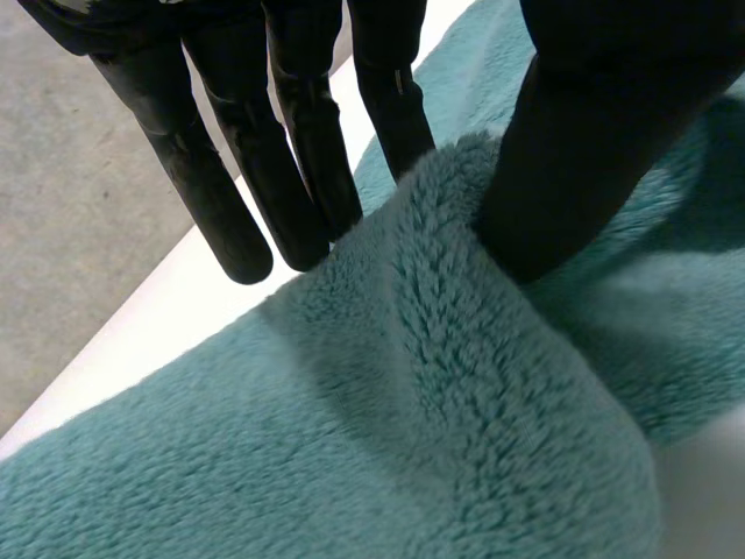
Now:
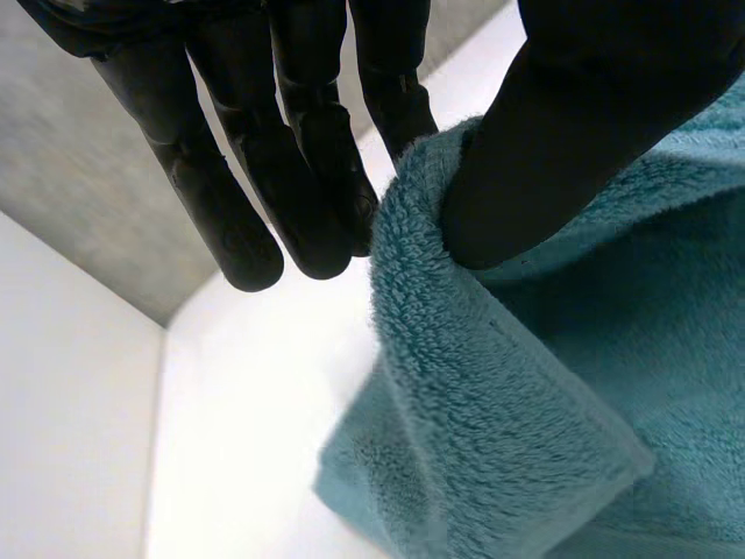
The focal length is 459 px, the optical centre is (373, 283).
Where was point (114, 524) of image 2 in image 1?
out of view
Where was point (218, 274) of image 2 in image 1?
[39, 399]
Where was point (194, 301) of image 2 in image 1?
[7, 439]
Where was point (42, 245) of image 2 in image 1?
out of view
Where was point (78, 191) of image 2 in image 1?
out of view
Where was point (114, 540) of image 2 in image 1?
out of view
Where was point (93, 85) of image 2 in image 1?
out of view
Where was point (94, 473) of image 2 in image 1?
out of view
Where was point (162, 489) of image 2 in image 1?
out of view
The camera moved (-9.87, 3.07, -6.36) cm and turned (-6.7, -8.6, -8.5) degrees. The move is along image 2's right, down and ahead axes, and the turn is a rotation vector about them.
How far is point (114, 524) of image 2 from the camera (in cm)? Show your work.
Match in image 1: out of view, so can't triangulate
Depth by eye ≈ 34.8 cm
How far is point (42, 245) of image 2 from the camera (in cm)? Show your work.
Match in image 1: out of view, so can't triangulate
Depth by eye ≈ 57.2 cm
